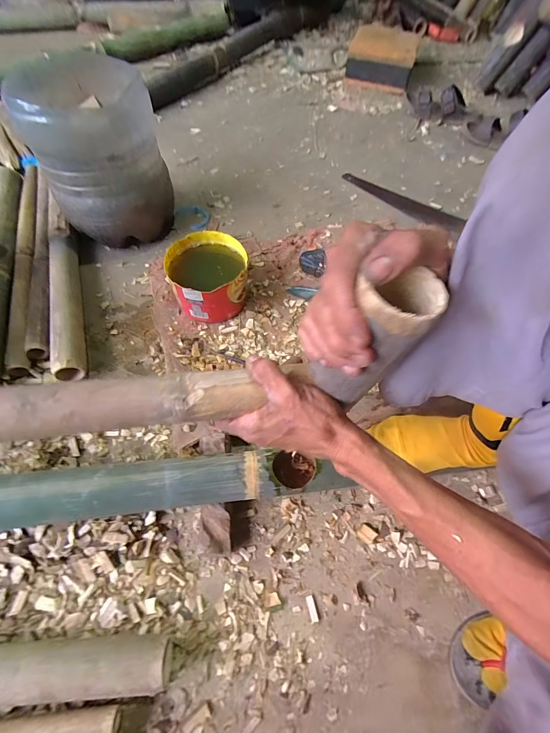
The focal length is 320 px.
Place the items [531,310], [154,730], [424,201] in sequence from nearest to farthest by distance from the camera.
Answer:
1. [531,310]
2. [154,730]
3. [424,201]

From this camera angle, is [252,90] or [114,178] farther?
[252,90]

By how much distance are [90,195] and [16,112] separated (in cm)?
14.1

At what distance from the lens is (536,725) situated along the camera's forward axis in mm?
226

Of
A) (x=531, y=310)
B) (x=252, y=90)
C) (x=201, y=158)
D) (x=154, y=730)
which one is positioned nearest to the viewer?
(x=531, y=310)

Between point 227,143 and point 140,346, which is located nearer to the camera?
point 140,346

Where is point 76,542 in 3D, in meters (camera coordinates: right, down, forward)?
(-0.264, 0.235, 0.427)

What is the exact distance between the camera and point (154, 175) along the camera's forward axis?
0.658 m

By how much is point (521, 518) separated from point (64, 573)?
1.841 ft

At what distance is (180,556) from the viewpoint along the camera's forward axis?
446 millimetres

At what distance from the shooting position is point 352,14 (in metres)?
1.185

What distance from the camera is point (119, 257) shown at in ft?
2.357

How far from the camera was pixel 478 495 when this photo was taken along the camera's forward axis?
0.496m

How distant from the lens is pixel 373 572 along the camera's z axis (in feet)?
1.468

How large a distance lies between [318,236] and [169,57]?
3.482ft

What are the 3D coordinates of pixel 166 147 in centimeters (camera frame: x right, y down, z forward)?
(-30.9, -62.2, 90.7)

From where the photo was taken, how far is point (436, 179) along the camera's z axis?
2.822 ft

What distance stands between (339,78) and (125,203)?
36.31 inches

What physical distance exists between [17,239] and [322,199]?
704 mm

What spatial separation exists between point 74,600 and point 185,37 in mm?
1737

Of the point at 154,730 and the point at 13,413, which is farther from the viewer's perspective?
the point at 154,730

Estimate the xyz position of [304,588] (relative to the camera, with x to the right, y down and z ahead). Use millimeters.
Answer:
(41, 302, 435)

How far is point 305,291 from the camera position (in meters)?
0.680
